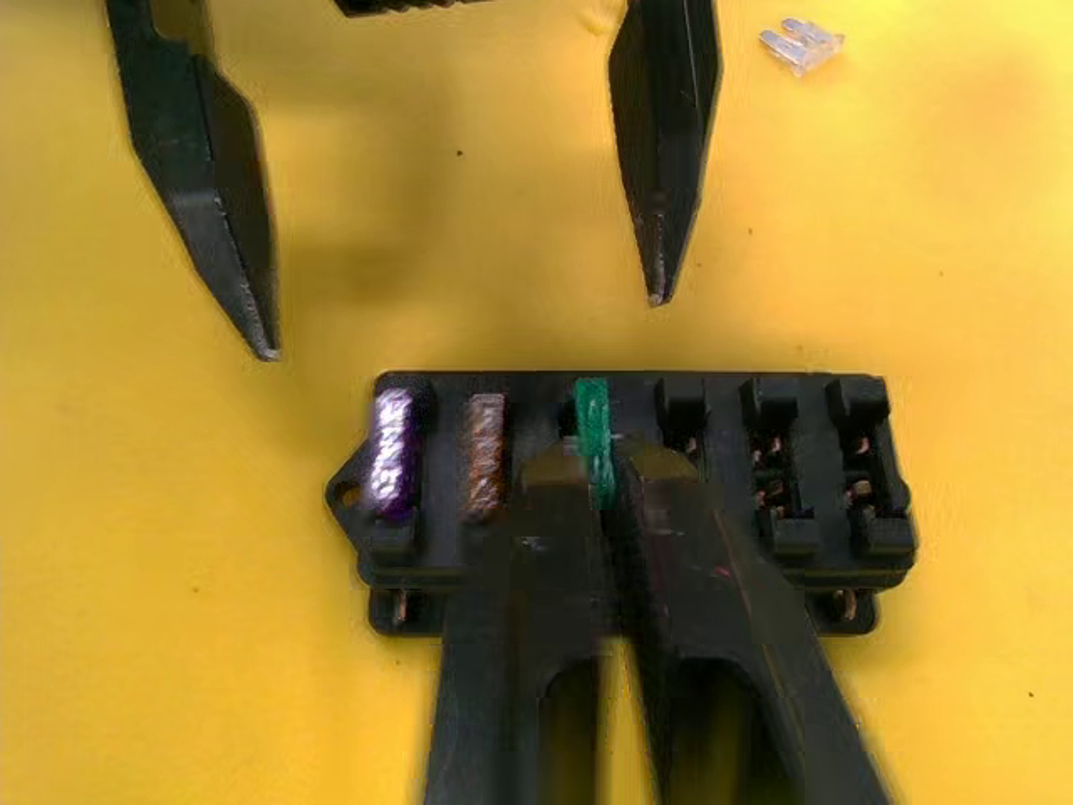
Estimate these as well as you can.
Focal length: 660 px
A curtain drawn across the picture starting from the right side would cover which first, the green fuse at 590,389 or the purple fuse at 393,470?
1) the green fuse
2) the purple fuse
=> 1)
If the picture were reflected across its vertical centre line, is the green fuse at 590,389 then to the left or right of the purple fuse at 393,470?
1) right
2) left
=> 2)
